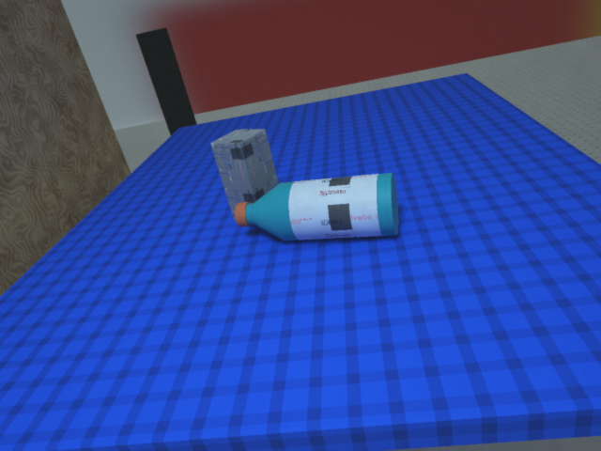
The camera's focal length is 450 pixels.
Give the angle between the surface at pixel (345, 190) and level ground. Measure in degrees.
30 deg

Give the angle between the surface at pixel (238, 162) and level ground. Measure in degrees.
90 deg

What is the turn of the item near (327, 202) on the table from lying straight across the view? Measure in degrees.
14 deg

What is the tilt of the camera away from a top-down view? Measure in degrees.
63 deg

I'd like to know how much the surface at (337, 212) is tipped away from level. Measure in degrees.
72 deg

